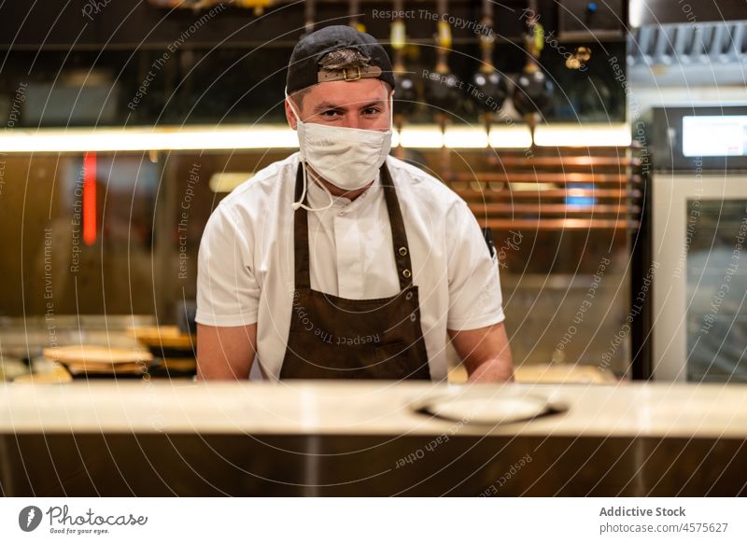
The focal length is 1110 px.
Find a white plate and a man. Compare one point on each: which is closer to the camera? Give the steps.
White plate: pixel (487, 408), depth ≈ 182.6 cm
Man: pixel (345, 247), depth ≈ 210.5 cm
Compare the depths: 182.6 < 210.5
Answer: white plate
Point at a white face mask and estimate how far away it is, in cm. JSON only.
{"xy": [341, 154], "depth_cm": 205.0}
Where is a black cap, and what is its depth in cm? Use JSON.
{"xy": [330, 44], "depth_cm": 204.8}
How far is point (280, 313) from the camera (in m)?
2.103
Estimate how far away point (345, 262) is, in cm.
210.3
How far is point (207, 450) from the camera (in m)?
1.822
